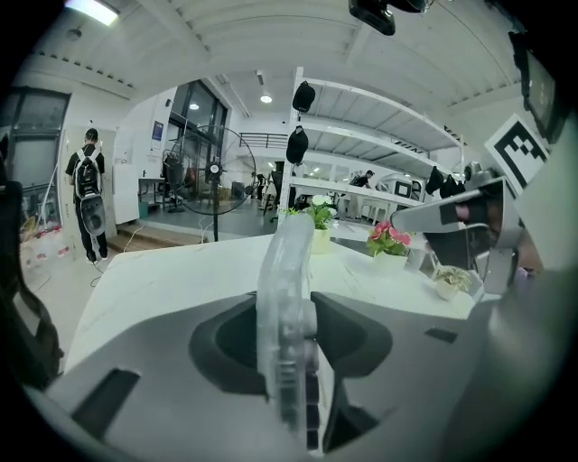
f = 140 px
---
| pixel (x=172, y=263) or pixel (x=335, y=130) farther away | pixel (x=335, y=130) |
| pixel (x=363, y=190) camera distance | 0.960 m |
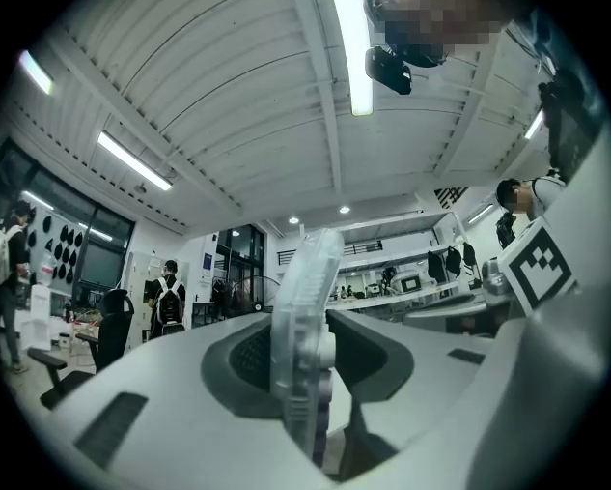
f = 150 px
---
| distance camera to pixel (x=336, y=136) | 1.338 m |
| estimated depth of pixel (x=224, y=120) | 1.145 m |
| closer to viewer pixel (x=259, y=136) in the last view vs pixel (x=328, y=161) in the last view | pixel (x=259, y=136) in the last view |
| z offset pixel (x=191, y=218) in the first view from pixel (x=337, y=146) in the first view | 1.087 m |
